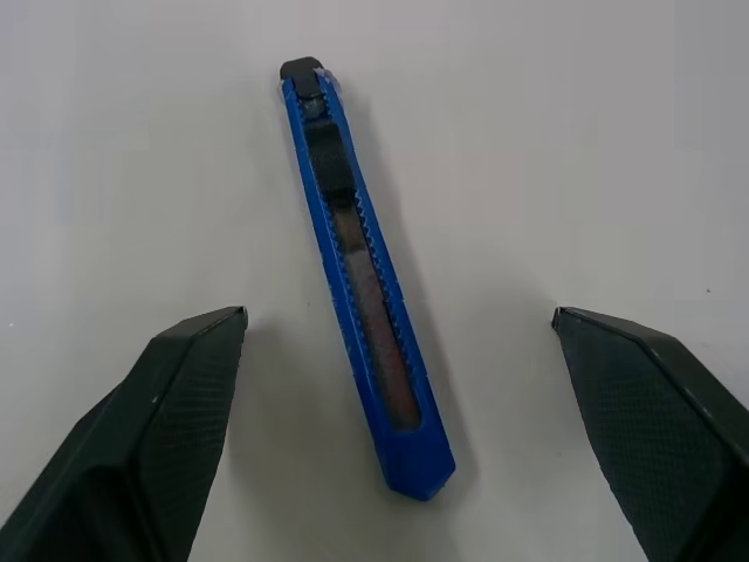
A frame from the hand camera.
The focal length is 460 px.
(1) Say the depth of the blue cutter.
1: 9 cm 2: 16 cm
Solution: 1
(2) The blue cutter less wide than 4 cm?
1: No 2: Yes
Solution: 2
